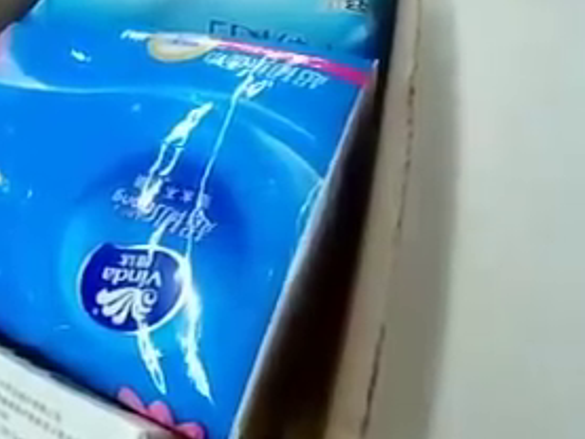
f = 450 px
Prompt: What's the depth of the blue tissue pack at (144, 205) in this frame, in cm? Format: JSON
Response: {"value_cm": 8.5}

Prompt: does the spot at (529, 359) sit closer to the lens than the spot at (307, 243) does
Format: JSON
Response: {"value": false}

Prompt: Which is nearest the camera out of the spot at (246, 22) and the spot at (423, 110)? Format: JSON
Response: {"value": "spot at (246, 22)"}

